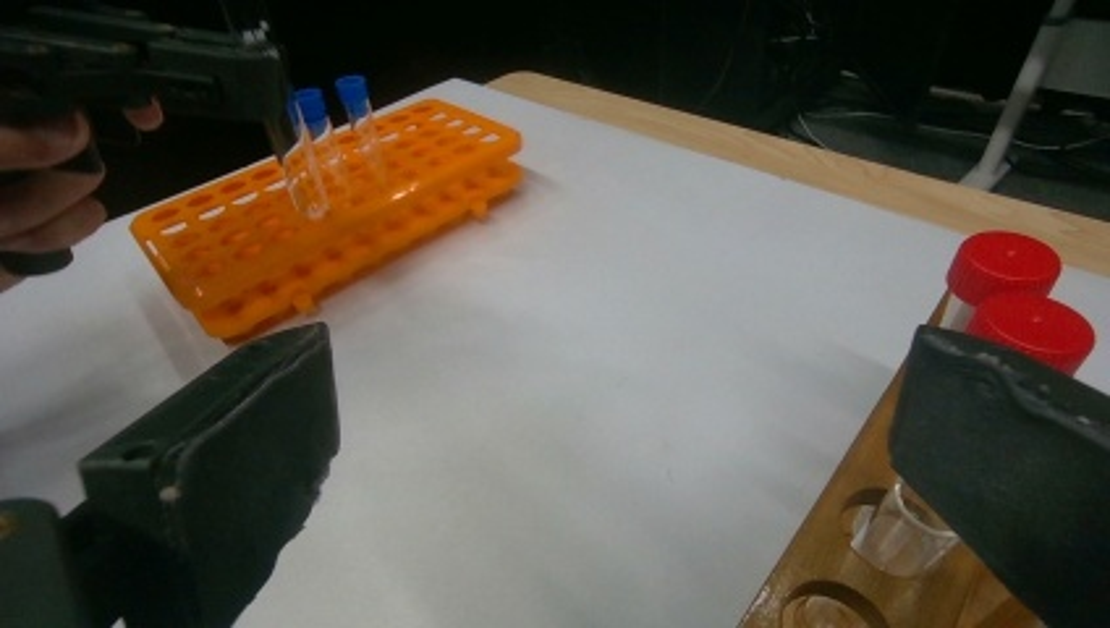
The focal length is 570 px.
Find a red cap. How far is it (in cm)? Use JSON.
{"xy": [1003, 260], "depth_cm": 13.6}
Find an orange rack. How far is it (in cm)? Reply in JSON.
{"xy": [247, 260], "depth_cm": 31.8}
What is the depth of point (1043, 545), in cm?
6.4
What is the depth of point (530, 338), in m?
0.320
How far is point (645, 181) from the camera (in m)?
0.433
